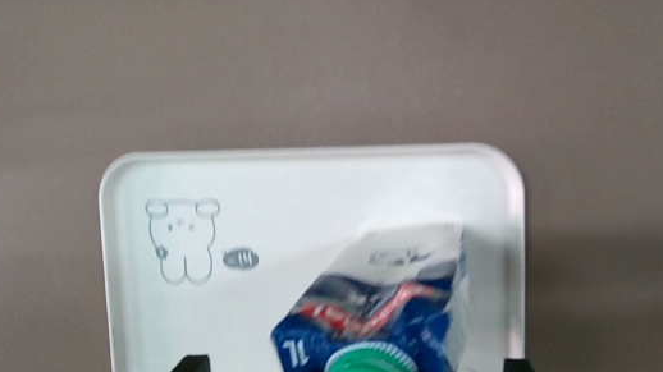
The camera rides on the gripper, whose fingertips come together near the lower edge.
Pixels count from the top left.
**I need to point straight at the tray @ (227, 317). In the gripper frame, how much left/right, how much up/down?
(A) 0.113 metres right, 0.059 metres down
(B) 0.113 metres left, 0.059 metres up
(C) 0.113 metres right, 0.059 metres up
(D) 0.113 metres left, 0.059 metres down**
D

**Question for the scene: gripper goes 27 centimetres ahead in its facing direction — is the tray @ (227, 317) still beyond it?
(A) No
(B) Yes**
A

